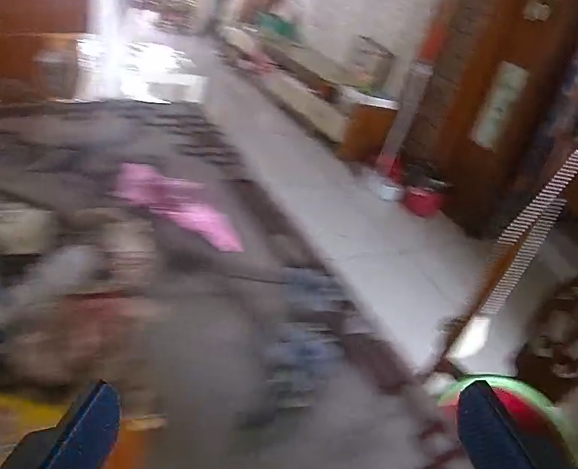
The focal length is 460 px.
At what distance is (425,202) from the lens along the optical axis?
2371 millimetres

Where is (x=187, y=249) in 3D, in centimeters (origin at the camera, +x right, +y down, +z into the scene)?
(-10.3, 1.5, 46.4)

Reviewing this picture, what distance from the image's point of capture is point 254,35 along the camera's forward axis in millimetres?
3562

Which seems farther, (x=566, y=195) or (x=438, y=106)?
(x=438, y=106)

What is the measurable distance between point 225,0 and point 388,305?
407.1cm

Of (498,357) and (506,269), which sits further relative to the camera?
(498,357)

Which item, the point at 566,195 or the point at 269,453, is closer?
the point at 269,453

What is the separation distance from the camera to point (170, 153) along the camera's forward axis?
2.053 ft

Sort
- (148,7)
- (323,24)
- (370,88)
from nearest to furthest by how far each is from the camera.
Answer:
1. (370,88)
2. (323,24)
3. (148,7)

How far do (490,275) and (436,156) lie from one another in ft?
6.203

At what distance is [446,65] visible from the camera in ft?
7.805

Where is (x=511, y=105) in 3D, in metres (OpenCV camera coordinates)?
(1.137, -0.680, 2.130)

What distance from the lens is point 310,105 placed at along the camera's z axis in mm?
2915

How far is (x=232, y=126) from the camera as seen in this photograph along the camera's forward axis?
273.5cm

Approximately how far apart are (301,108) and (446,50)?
3.416 ft

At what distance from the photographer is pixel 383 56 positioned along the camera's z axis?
2826mm

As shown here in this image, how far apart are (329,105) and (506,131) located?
43.38 inches

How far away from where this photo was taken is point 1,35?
0.608m

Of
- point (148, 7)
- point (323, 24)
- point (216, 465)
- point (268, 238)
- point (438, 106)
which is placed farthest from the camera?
point (148, 7)

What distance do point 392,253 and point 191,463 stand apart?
1.846 meters

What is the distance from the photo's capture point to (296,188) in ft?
7.540

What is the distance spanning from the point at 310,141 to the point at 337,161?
0.874 feet

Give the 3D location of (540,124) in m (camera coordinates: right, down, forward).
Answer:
(1.339, -0.606, 2.175)
